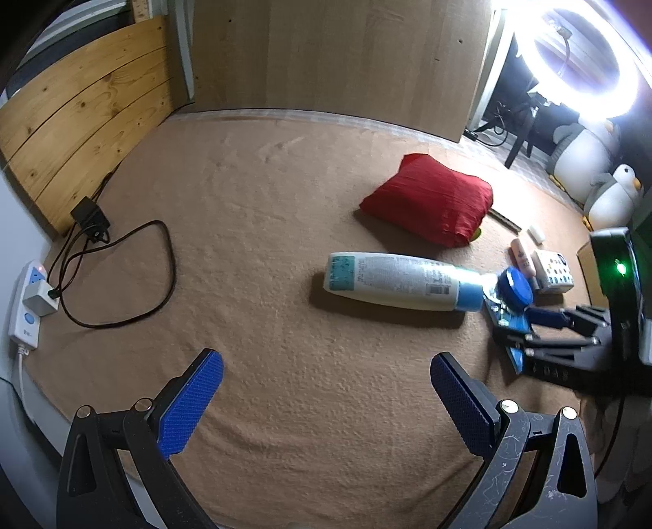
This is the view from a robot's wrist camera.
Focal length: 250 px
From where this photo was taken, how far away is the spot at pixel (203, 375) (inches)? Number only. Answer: 3.5
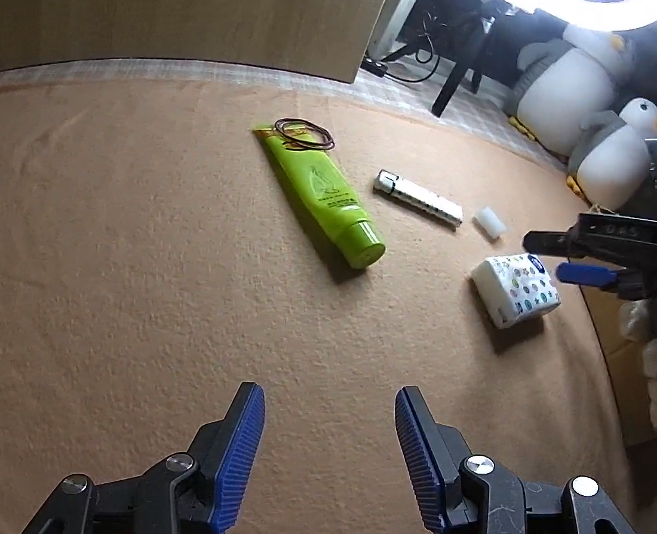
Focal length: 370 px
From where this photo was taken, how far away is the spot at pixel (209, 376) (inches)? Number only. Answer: 7.2
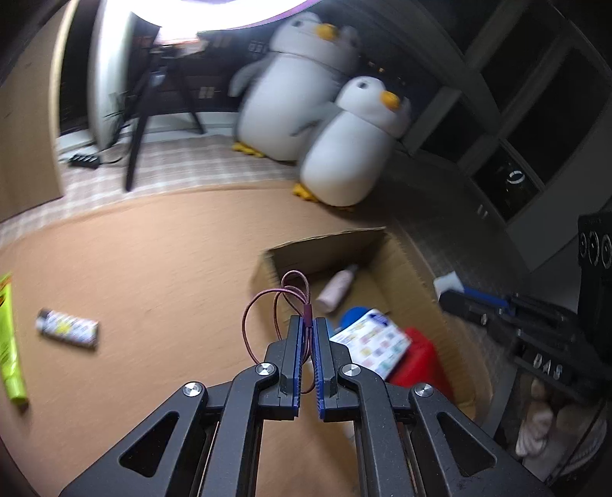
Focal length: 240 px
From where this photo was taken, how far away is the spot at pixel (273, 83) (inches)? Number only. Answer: 11.0
